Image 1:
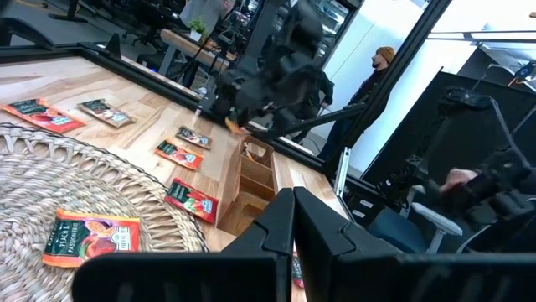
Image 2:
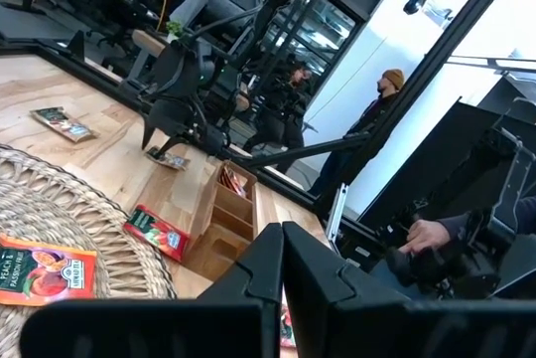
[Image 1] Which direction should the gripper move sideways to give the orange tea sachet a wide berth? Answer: right
